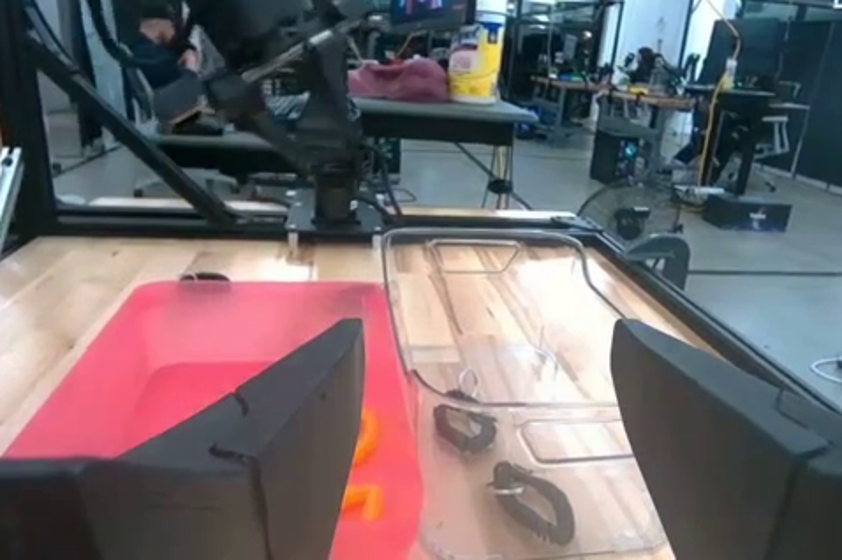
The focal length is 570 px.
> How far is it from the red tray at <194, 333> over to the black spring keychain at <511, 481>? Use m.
approx 0.264 m
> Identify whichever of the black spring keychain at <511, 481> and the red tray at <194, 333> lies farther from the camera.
The more distant is the red tray.
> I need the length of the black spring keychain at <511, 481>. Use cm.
It's about 5.8 cm long.
